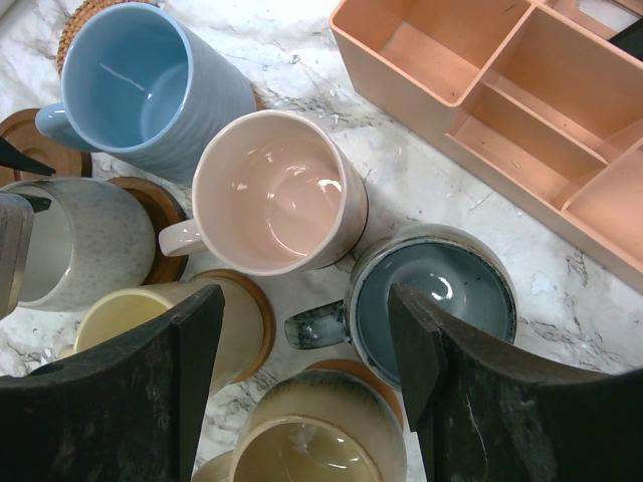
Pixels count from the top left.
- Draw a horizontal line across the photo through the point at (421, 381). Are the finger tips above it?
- yes
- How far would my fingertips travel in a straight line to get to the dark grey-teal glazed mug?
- 145 mm
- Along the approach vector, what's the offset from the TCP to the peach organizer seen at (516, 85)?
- 162 mm
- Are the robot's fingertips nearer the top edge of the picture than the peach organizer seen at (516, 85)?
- no
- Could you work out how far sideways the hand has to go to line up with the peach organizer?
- 137 mm to the right
